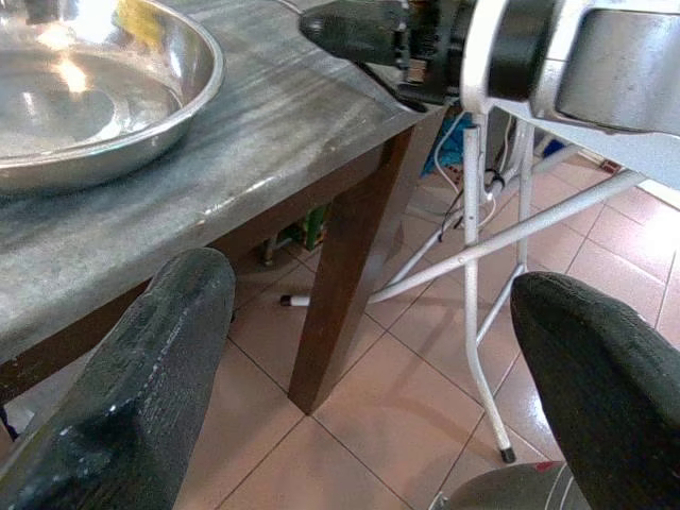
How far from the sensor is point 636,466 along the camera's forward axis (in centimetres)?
6.1

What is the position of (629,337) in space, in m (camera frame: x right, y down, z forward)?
(0.045, 0.013, 0.068)

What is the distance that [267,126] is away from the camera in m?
0.223

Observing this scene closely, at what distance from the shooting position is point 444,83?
0.226 m

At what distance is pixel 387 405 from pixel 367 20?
2.579 ft

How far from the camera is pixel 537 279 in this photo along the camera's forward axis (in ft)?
0.304

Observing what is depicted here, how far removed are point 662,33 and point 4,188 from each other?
24.9cm

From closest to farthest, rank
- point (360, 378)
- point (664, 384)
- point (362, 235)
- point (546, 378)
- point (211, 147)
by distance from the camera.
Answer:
point (664, 384) < point (546, 378) < point (211, 147) < point (362, 235) < point (360, 378)

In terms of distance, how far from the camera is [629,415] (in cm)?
6.2

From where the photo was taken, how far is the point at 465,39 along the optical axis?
0.204m

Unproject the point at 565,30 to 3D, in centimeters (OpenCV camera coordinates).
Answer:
(9.4, -9.5, 18.1)

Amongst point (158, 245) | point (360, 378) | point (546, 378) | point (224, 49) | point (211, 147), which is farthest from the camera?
point (360, 378)

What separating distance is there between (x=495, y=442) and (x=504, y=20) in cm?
88.0

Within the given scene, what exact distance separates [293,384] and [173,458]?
0.755 meters

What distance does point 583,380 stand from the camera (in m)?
0.072

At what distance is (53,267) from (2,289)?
0.016m

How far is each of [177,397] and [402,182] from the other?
1.191 ft

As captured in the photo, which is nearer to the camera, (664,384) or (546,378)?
(664,384)

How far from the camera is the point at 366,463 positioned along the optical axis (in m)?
0.807

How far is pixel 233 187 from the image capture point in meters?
0.195

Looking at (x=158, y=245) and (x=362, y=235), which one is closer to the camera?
(x=158, y=245)

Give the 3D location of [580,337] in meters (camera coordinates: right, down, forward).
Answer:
(0.041, 0.014, 0.074)
